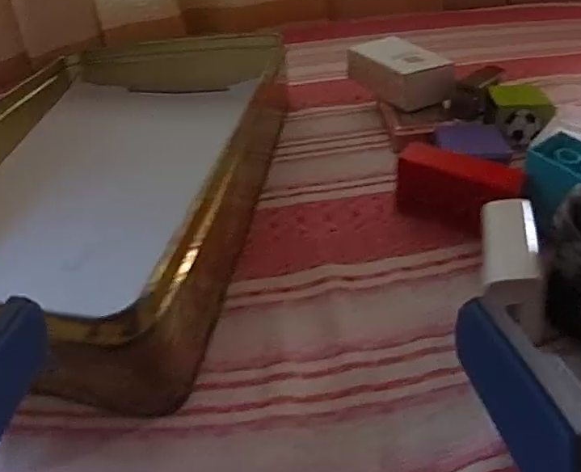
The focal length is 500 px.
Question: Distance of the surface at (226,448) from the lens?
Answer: Close to 0.155 metres.

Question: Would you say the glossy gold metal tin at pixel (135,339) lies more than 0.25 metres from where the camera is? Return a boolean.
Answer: False

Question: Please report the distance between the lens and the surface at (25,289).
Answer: 0.212 metres, roughly.

